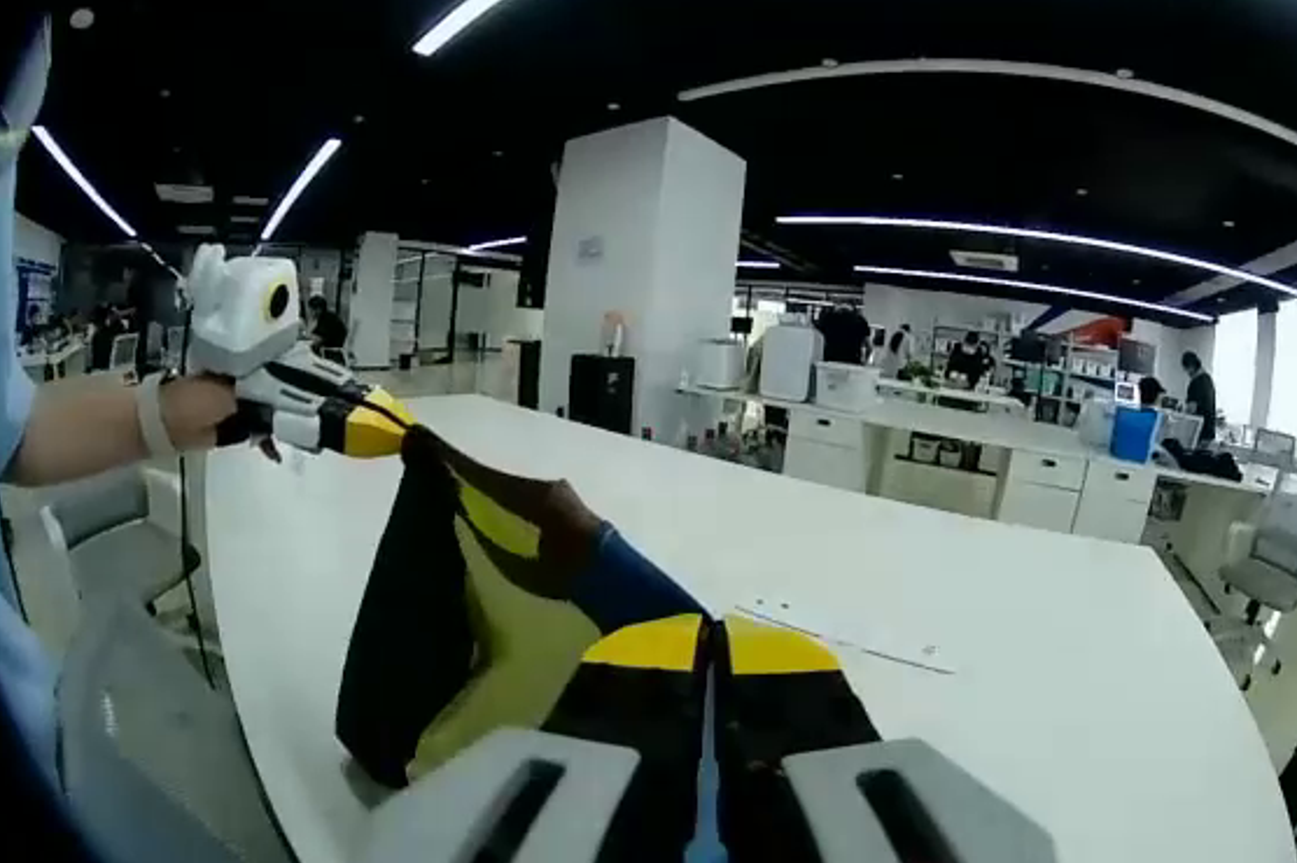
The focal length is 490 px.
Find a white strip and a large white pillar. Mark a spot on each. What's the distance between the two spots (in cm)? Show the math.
White strip: at (941, 276), depth: about 530.9 cm
Large white pillar: at (645, 236), depth: about 299.7 cm
Difference in the image plane: about 322.4 cm
Depth difference = 530.9 - 299.7 = 231.2 cm
Distance = sqrt(difference in the image plane^2 + depth difference^2) = sqrt(322.4^2 + 231.2^2) = 396.7 cm
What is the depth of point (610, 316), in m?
3.016
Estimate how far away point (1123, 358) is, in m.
3.669
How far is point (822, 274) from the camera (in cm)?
559.8
